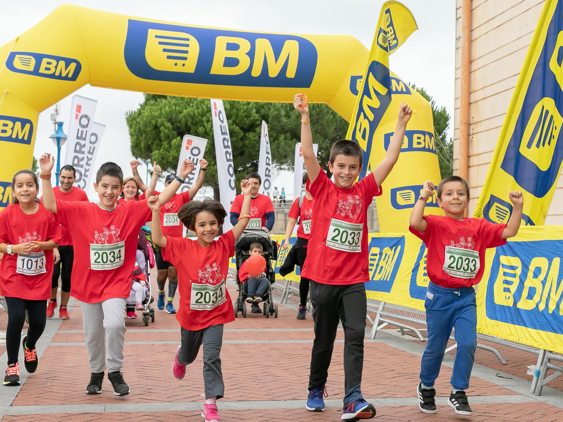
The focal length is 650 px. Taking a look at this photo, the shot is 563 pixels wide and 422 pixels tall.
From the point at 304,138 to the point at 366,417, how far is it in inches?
71.9

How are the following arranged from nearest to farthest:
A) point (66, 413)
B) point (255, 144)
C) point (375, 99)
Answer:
1. point (66, 413)
2. point (375, 99)
3. point (255, 144)

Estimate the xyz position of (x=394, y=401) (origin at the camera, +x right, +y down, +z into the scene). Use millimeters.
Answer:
(846, 1431, 4902)

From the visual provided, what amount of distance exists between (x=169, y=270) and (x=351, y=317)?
6.72 m

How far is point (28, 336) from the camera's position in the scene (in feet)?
18.3

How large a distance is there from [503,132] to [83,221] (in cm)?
417

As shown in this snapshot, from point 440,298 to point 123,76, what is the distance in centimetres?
855

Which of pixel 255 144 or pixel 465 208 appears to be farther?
pixel 255 144

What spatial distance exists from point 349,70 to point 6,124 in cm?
618

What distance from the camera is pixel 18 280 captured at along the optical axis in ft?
18.0

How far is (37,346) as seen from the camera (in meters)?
7.22

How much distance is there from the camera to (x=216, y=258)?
4600 mm

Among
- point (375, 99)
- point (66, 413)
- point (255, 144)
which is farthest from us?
point (255, 144)

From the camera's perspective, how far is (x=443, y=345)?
4.64 m

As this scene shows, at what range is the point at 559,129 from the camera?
6.34 meters

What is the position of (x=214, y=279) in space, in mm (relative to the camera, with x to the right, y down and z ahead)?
(-468, 476, 4557)

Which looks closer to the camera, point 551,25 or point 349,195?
point 349,195

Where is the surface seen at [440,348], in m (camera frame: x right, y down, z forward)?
(1.12, 0.97, 4.61)

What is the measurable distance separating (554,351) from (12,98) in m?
8.91

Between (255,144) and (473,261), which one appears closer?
(473,261)

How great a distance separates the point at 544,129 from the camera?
6406mm

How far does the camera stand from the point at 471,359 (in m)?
4.47

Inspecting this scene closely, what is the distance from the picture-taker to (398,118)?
4.61m
